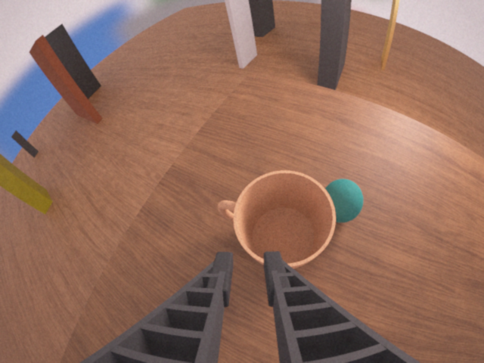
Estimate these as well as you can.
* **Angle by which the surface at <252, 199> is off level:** 88 degrees
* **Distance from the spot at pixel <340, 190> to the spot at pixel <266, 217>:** 10.6 cm
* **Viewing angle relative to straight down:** 31 degrees
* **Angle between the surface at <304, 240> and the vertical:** 90 degrees
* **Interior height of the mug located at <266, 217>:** 8.2 cm
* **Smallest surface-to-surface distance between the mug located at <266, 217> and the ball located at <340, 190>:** 1.1 cm
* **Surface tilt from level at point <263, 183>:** 89 degrees
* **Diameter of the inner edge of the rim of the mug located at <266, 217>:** 9.3 cm
